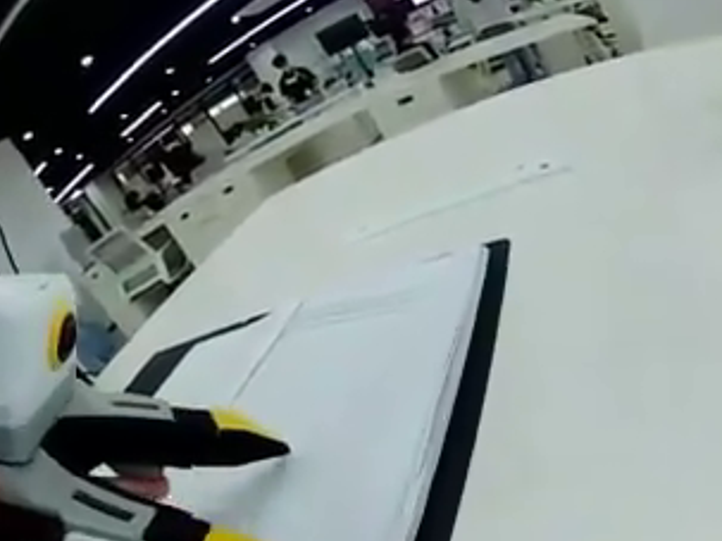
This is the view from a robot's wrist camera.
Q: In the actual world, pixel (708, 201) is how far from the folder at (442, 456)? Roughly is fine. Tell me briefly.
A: They're about 28 centimetres apart.
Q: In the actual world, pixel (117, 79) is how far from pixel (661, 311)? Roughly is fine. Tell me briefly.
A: They're about 603 centimetres apart.
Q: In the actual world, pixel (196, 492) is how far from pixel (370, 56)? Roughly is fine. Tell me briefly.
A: They're about 575 centimetres apart.
